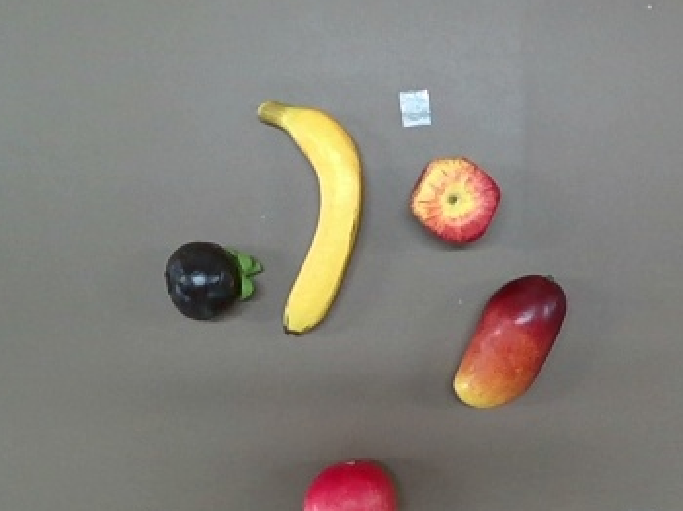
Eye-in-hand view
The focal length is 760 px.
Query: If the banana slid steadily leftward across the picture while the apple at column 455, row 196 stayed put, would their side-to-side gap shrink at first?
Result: no
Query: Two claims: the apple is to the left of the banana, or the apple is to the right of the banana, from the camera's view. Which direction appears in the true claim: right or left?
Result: right
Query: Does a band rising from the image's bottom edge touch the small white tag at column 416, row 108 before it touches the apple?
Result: no
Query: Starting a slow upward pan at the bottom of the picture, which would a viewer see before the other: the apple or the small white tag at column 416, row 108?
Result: the apple
